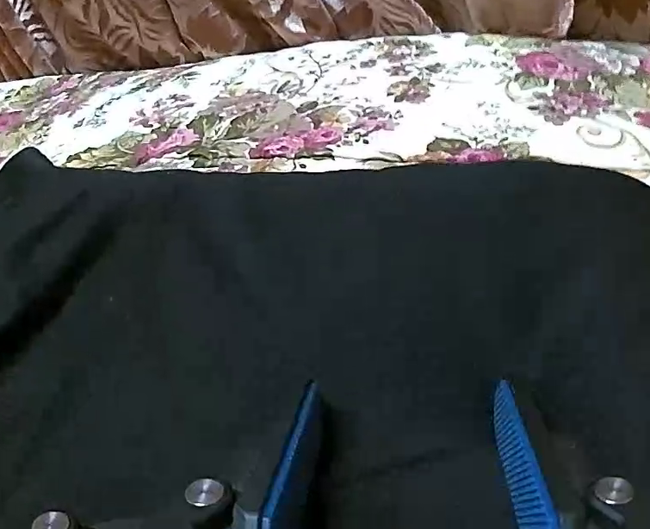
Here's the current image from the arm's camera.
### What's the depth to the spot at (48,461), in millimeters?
~132 millimeters

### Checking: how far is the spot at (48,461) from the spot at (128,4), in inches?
~22.2 inches

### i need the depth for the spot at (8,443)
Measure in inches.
~5.5 inches

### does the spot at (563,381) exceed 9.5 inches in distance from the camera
no

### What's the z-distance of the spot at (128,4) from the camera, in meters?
~0.540 meters

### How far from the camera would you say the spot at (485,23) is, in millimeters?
~458 millimeters

